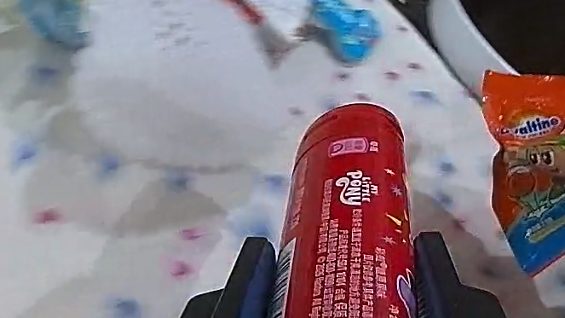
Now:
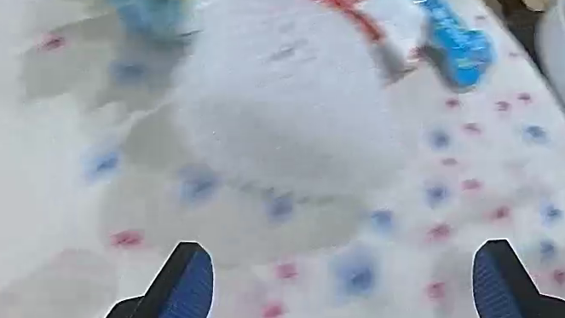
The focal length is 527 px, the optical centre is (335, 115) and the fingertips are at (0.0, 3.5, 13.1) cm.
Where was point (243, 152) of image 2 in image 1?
[141, 132]
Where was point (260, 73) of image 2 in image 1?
[151, 61]
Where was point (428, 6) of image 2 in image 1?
out of view
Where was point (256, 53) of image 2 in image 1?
[146, 43]
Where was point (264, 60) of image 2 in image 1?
[154, 49]
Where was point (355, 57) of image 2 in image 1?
[238, 39]
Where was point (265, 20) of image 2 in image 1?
[153, 14]
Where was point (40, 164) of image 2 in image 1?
out of view
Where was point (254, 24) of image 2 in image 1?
[144, 18]
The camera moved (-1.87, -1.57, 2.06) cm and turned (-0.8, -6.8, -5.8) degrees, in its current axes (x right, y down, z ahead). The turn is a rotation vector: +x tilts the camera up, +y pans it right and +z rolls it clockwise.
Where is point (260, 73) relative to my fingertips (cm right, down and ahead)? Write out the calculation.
In image 1: (151, 61)
Lens distortion: too large to triangulate
Depth ≈ 15.7 cm
Right of the camera = (x − centre x) × depth ÷ focal length = (260 − 335) × 15.7 ÷ 527 = -2.2 cm
Down from the camera = (y − centre y) × depth ÷ focal length = (73 − 115) × 15.7 ÷ 527 = -1.3 cm
From the fingertips = (right, down, depth) − fingertips = (-2.2, -1.3, 15.7) − (0.0, 3.5, 13.1) = (-2.2, -4.8, 2.6) cm
Between the fingers? no
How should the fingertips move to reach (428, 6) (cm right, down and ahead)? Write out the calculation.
In image 1: out of view, so can't triangulate
Depth ≈ 25.5 cm
Right of the camera ≈ 4.6 cm
Down from the camera ≈ -5.4 cm
From the fingertips = (right, down, depth) − fingertips = (4.6, -5.4, 25.5) − (0.0, 3.5, 13.1) = (4.6, -8.9, 12.4) cm
Between the fingers? no
